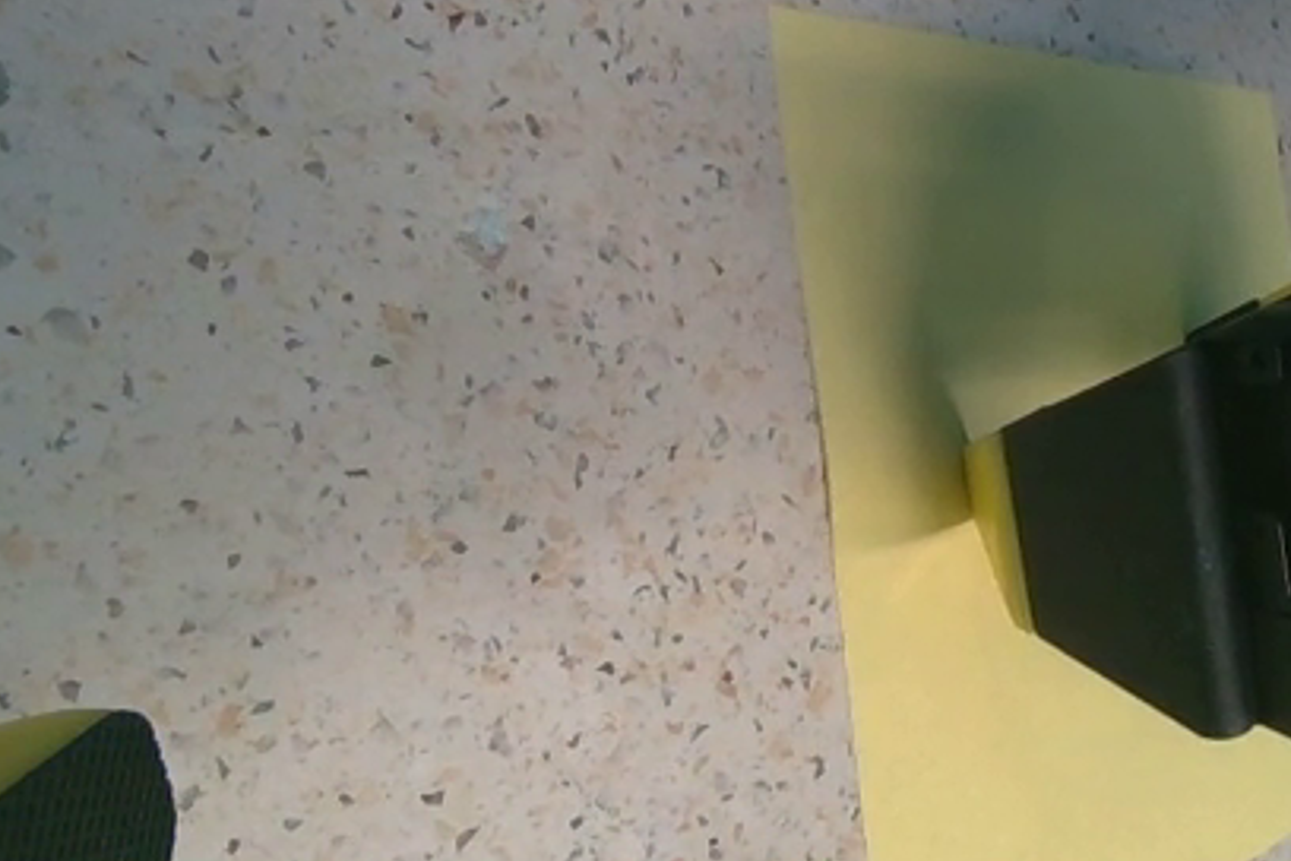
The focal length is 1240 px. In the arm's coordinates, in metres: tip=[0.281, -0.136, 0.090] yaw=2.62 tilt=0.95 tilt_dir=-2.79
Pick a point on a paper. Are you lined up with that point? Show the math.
Paper: at (1020, 216)
Spot straight below the gripper: (319, 693)
Error right in the picture ≈ 0.144 m
Error up in the picture ≈ 0.090 m
Picture right, in the arm's axes = (cos(yaw), sin(yaw)) = (cos(2.62), sin(2.62)) = (-0.867, 0.498)
Picture up, in the arm's axes = (-sin(yaw), cos(yaw)) = (-0.498, -0.867)
Move = error right × picture right + error up × picture up = 0.144 × (-0.867, 0.498) + 0.090 × (-0.498, -0.867) = (-0.170, -0.006) m
Goal = tip + move = (0.281, -0.136) + (-0.170, -0.006) = (0.111, -0.142) m
Distance to move = √((-0.170)² + (-0.006)²) = 0.170 m
Lined up (within 0.02 m)? 0.170 ≥ 0.02, so no
